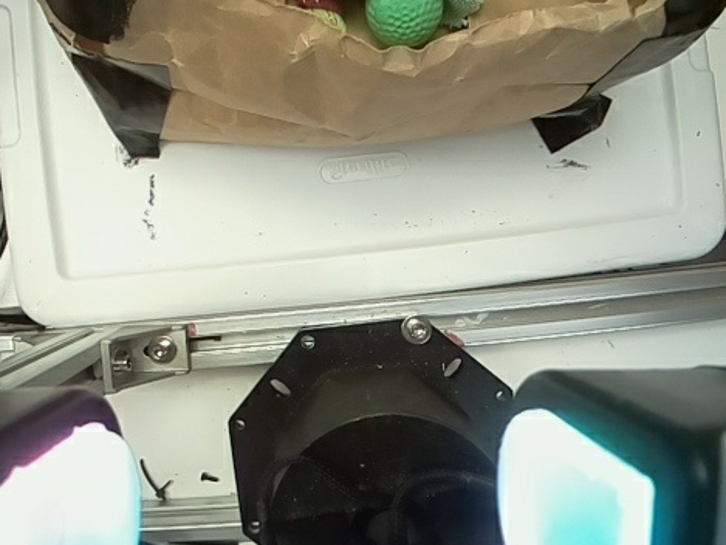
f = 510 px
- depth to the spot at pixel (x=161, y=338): 29 cm.
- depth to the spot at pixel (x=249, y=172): 29 cm.
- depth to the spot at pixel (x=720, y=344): 34 cm.
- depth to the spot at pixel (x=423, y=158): 30 cm.
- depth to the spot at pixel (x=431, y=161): 30 cm.
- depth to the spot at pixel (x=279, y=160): 29 cm.
